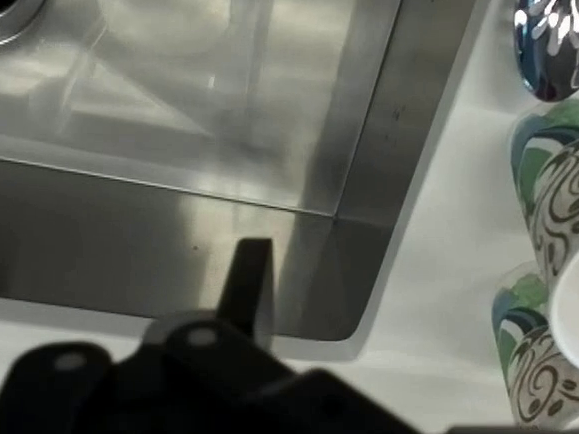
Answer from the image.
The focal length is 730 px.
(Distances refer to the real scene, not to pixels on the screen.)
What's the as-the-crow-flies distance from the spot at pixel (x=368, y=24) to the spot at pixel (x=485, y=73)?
17.8 centimeters
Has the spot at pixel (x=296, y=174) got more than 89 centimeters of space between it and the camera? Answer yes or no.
No
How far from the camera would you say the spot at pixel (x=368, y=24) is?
50.0 centimeters
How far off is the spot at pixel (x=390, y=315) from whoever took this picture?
41.9 centimeters
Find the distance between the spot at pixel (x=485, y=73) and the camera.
33.9 centimeters
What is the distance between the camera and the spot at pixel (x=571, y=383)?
32.3 centimeters
